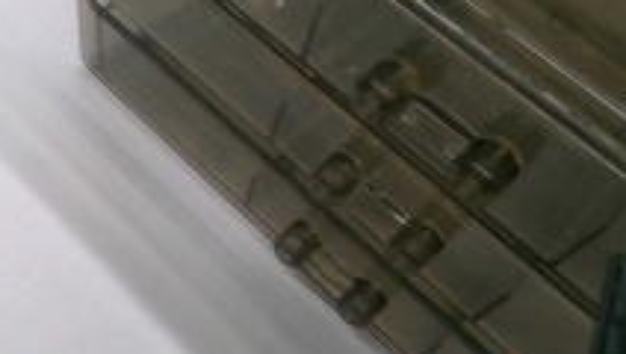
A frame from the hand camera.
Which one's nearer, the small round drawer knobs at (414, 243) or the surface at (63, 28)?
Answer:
The small round drawer knobs at (414, 243)
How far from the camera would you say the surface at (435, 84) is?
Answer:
0.135 metres
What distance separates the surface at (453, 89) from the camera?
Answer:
0.133 metres
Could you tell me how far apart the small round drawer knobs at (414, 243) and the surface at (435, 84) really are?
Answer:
0.046 metres
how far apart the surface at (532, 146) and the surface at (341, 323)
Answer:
0.092 metres
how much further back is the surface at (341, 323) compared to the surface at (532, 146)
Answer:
0.070 metres
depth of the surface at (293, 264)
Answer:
0.190 metres
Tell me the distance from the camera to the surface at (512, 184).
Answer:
0.136 metres
